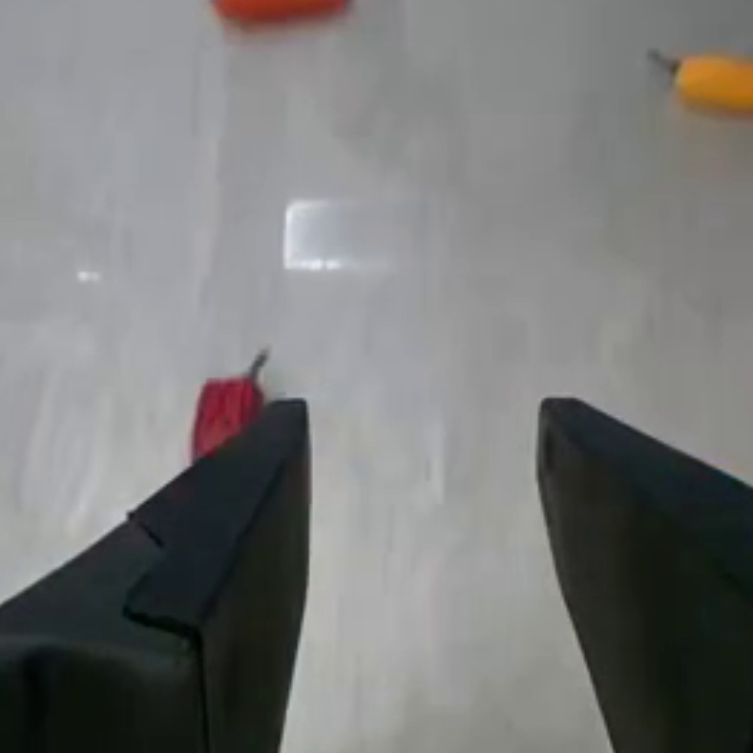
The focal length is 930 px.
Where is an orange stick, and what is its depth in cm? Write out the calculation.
Location: (253, 1)
Edge pixels: (213, 4), (347, 4)
Size in pixels = 347 - 213 = 134 px
Actual size ≈ 5.7 cm
Distance from the camera = focal length × actual size / size in pixels = 930 × 5.7 / 134 = 39.6 cm
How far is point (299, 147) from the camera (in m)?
0.36
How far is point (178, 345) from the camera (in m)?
0.33
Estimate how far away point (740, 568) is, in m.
0.07
